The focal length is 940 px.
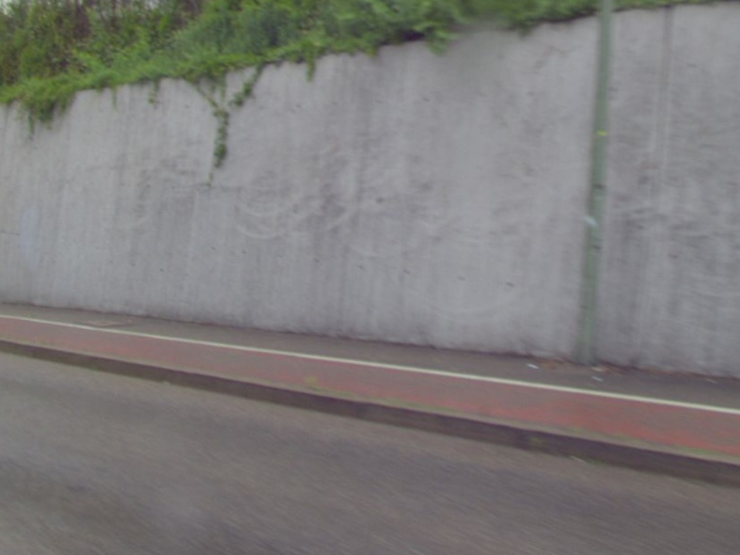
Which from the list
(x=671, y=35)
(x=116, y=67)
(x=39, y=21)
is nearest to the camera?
(x=671, y=35)

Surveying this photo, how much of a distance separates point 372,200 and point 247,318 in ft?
8.79

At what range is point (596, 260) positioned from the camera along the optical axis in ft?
29.7

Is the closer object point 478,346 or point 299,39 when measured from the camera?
point 478,346

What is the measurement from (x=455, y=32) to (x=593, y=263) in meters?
3.34

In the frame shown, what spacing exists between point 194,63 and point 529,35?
239 inches

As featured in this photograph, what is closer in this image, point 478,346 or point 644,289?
point 644,289

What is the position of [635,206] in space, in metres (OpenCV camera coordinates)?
(2.52, -0.66, 8.80)

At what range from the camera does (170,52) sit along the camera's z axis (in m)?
16.8

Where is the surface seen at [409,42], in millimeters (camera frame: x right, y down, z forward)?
(479, -2743, 11094)

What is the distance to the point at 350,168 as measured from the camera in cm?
1163

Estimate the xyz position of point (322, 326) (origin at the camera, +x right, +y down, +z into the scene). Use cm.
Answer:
(-58, 58, 1173)

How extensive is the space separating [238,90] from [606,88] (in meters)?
6.03

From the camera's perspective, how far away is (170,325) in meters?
14.0

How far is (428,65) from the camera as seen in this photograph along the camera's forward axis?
10809 millimetres

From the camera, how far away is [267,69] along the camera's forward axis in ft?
42.4

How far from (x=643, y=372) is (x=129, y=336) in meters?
7.09

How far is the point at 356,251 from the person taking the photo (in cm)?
1141

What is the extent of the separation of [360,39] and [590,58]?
381 centimetres

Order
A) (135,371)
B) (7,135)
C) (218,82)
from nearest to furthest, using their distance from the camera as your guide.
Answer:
(218,82) → (135,371) → (7,135)

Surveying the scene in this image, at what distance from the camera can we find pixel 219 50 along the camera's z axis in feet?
48.1

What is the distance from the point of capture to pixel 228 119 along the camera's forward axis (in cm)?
1342

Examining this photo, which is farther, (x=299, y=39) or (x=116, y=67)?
(x=116, y=67)
